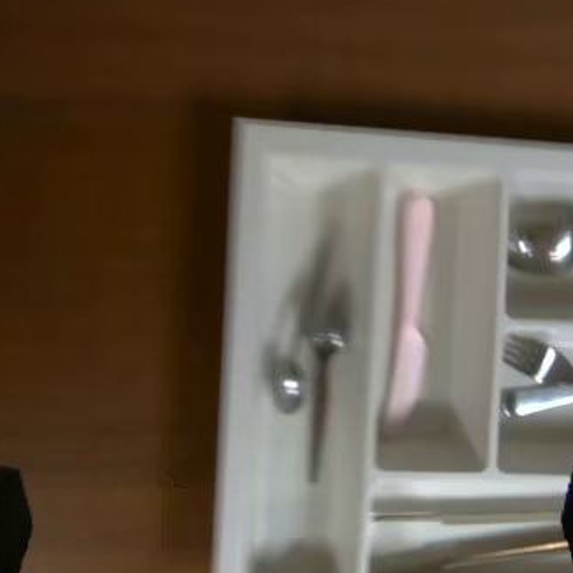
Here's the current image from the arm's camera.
the tray at (325, 177) fingertip range ... 11.9 inches
